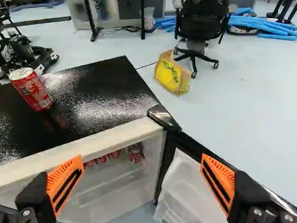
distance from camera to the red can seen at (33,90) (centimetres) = 36.8
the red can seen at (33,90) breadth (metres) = 0.060
